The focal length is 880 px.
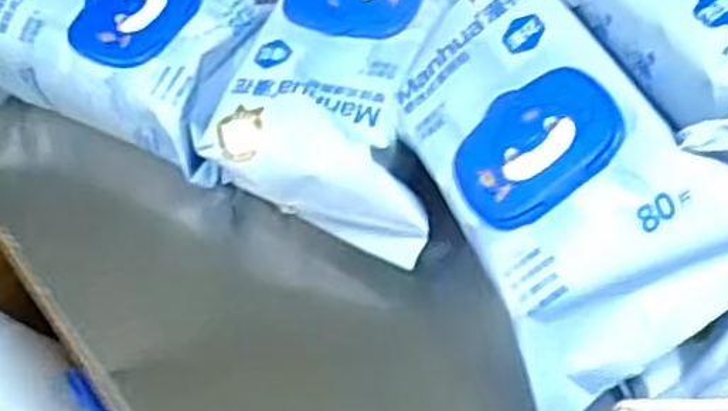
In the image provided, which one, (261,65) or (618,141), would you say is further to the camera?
(261,65)

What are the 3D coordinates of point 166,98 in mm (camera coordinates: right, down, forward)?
(-113, -61, 506)

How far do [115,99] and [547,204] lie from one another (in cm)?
26.7

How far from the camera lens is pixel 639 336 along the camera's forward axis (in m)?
0.396

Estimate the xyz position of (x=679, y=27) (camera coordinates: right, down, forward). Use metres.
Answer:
(0.144, -0.081, 0.399)

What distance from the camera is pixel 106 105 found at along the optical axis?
527 mm

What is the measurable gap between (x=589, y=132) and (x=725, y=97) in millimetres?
60

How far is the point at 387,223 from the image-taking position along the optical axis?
0.465 metres

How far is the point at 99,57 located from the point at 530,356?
0.980ft

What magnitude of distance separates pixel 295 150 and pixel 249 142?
2.6cm

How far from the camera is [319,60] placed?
502mm

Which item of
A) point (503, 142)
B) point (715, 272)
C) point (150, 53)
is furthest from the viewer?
point (150, 53)

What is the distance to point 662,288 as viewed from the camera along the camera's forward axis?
388mm

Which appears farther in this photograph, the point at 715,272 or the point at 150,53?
the point at 150,53

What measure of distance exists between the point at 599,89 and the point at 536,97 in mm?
31

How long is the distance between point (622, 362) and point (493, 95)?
5.64 inches

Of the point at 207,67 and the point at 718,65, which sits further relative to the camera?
the point at 207,67

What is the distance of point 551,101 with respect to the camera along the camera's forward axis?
0.413 m

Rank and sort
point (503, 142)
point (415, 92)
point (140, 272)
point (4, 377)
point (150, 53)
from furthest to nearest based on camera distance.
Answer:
point (140, 272) > point (150, 53) > point (415, 92) > point (503, 142) > point (4, 377)

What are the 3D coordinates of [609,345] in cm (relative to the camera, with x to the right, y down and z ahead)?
(11.1, 6.3, 39.9)

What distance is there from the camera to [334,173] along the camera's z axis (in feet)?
1.528

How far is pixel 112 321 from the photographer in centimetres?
62.6

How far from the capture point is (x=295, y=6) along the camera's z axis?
1.734 ft
